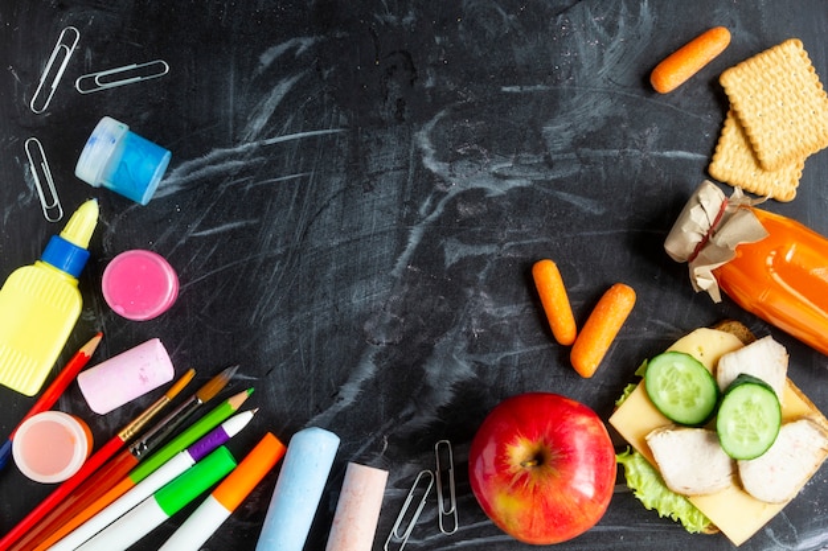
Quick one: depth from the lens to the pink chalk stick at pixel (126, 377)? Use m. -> Approximately 0.655 m
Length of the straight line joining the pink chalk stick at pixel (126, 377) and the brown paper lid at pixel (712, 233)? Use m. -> Approximately 0.315 m
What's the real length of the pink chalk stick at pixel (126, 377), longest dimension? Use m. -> Approximately 0.050 m
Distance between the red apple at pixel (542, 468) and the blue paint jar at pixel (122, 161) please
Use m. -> Approximately 0.271 m
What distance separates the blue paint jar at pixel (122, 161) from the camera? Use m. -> Approximately 0.657 m
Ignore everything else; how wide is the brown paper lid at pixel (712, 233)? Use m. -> Approximately 0.054 m
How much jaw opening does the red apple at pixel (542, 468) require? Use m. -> Approximately 0.074 m
